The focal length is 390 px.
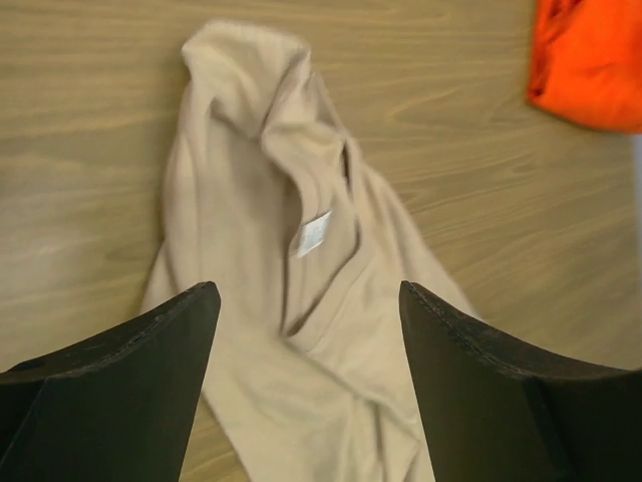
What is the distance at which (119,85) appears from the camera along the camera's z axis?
0.246 metres

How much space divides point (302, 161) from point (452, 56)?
0.209 metres

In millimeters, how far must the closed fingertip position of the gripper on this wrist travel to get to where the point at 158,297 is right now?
153

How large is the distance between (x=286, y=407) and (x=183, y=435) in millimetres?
205

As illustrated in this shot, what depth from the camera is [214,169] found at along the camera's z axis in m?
0.276

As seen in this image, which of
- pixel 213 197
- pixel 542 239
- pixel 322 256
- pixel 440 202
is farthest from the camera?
pixel 542 239

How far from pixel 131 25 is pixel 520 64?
1.285ft

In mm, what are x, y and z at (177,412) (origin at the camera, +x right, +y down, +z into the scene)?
(-42, 47, 111)

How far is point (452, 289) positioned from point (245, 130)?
9.81 inches

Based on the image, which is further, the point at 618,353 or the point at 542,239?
the point at 618,353

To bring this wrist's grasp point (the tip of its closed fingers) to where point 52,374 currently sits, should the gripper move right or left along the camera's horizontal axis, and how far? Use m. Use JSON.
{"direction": "left", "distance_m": 0.040}

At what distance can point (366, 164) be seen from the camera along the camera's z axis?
33.7 cm

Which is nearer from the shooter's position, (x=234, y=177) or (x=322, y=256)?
(x=234, y=177)

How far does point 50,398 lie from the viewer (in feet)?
0.198

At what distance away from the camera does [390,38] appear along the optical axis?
0.347 metres

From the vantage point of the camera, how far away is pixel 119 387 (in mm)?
80

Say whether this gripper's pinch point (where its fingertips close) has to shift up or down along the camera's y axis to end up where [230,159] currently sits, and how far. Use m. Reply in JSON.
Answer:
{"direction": "up", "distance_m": 0.079}

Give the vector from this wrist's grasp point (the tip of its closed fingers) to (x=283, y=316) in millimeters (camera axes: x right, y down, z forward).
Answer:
(-25, 38, 155)

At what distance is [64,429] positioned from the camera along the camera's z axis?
63 mm

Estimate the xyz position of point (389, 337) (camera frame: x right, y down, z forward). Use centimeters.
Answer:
(6.0, 8.2, 35.5)

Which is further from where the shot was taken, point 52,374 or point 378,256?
point 378,256

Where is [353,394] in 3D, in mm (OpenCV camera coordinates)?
(26, 128, 339)

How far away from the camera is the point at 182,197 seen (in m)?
0.260

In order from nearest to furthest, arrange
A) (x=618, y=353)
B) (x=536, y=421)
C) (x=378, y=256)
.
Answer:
(x=536, y=421)
(x=378, y=256)
(x=618, y=353)

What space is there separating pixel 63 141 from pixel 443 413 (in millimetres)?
252

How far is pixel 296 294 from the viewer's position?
309 millimetres

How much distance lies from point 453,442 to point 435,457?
2.0 cm
